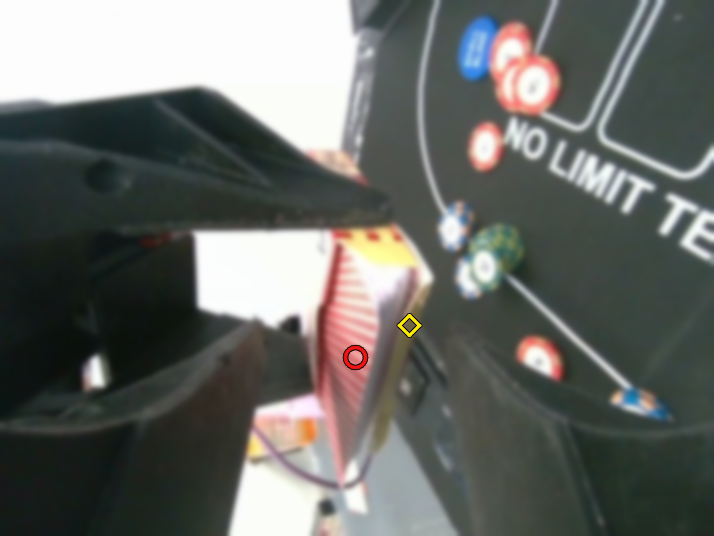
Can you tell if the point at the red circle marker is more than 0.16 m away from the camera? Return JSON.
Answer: {"estimate": false}
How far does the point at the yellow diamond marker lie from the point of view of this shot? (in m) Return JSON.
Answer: {"estimate_m": 0.112}
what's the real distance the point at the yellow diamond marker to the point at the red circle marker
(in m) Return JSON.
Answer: {"estimate_m": 0.018}
